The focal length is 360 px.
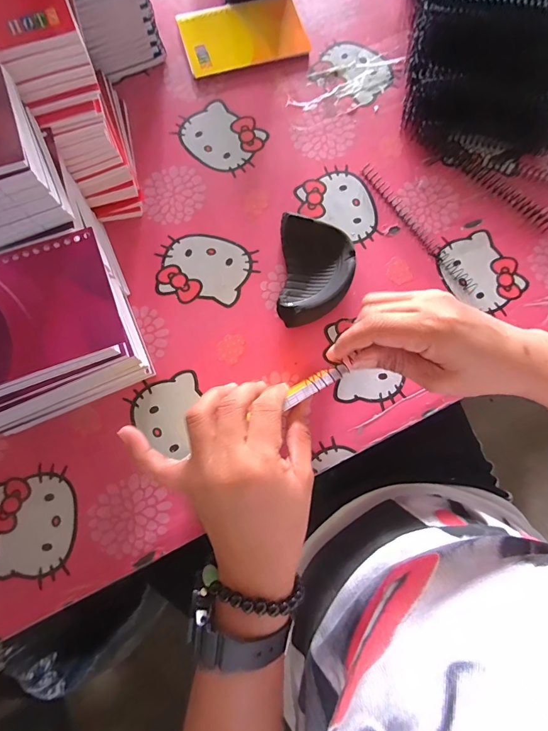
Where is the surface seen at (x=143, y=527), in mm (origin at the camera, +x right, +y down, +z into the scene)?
(-110, 134, 304)

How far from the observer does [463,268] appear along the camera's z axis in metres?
0.350

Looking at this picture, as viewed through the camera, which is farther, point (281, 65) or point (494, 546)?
point (281, 65)

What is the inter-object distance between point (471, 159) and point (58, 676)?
1103mm

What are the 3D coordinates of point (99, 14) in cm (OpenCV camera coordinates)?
(-16.0, -32.1, 31.4)

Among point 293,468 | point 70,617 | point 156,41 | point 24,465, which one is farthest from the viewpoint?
point 70,617

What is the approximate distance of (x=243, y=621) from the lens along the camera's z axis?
0.711 feet

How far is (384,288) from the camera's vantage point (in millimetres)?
348

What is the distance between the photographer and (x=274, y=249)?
0.348m

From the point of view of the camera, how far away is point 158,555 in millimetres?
300

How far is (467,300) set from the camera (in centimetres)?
34.8

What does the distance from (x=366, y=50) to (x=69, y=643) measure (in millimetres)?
1146

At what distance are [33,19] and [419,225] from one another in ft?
1.088

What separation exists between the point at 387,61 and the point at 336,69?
58mm

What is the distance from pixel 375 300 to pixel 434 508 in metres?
0.229

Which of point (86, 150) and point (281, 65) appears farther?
point (281, 65)

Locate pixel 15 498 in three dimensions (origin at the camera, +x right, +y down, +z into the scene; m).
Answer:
(-0.219, 0.111, 0.303)

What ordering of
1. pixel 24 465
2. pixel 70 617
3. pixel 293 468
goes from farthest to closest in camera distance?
1. pixel 70 617
2. pixel 24 465
3. pixel 293 468

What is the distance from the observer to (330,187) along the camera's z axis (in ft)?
1.188

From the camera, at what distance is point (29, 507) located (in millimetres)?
302

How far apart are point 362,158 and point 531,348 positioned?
0.253 meters

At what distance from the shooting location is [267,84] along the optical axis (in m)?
0.378

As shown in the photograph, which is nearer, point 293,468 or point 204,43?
point 293,468
